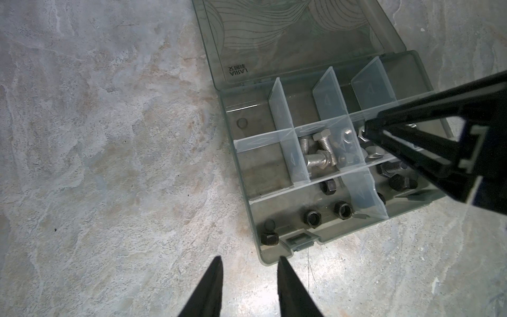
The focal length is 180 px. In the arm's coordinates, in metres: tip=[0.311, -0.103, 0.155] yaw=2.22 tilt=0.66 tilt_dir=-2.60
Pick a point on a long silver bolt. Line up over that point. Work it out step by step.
Long silver bolt: at (321, 136)
Spot straight below the gripper: (238, 226)
Gap right in the image ≈ 0.115 m
Gap up in the image ≈ 0.114 m
Image right, in the arm's axes = (cos(yaw), sin(yaw)) = (cos(2.22), sin(2.22)) = (-0.605, 0.797)
Image up, in the arm's axes = (-sin(yaw), cos(yaw)) = (-0.797, -0.605)
Move = gap right × image right + gap up × image up = 0.115 × (-0.605, 0.797) + 0.114 × (-0.797, -0.605) = (-0.160, 0.023) m
Target = tip + move = (0.311, -0.103) + (-0.160, 0.023) = (0.151, -0.080) m
Distance to move = √((-0.160)² + 0.023²) = 0.162 m
Lined up to begin with (within 0.02 m)? 0.162 ≥ 0.02, so no
